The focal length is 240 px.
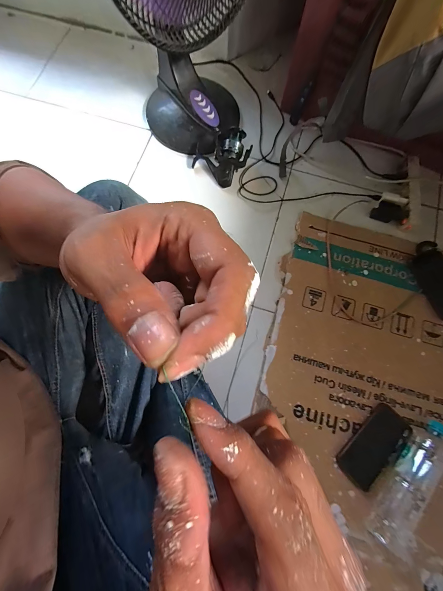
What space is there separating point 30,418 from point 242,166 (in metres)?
0.65

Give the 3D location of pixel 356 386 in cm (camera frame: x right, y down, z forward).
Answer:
(29.3, 19.7, 52.2)

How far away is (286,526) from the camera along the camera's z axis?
7.7cm

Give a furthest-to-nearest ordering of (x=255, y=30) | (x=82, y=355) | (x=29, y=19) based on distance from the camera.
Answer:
(x=29, y=19), (x=255, y=30), (x=82, y=355)

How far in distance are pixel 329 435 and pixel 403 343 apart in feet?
0.88

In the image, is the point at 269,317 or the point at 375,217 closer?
the point at 269,317

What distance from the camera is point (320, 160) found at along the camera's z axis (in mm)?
666

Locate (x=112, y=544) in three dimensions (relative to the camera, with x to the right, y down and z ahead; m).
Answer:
(-0.123, 0.282, 0.273)

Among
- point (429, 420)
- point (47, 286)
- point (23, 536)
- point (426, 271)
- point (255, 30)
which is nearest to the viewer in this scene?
point (23, 536)

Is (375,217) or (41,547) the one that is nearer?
(41,547)

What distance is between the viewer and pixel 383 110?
1.438 feet

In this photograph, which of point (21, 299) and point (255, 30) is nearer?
point (21, 299)

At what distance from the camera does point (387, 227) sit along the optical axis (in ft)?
2.02

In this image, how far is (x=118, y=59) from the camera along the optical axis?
2.535 feet

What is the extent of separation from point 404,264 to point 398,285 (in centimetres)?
5.7

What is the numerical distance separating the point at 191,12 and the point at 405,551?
1081mm

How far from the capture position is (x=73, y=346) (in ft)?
1.23

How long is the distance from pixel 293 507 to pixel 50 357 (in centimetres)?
36.8

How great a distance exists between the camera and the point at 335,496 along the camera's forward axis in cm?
47.5

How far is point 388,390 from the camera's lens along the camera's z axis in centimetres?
52.4

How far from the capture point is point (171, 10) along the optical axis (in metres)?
0.44

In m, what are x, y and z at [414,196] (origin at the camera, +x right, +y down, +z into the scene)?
(0.475, -0.245, 0.594)

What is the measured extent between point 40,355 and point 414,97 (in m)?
0.70
